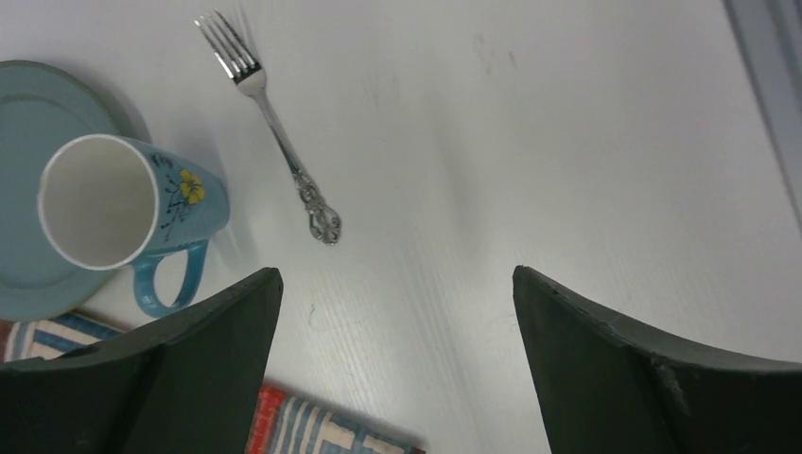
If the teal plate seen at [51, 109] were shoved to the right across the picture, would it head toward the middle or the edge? the middle
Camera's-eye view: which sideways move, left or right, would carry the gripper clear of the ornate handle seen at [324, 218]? right
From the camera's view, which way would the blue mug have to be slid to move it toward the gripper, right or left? right
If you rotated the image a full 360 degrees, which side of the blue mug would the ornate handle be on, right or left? right
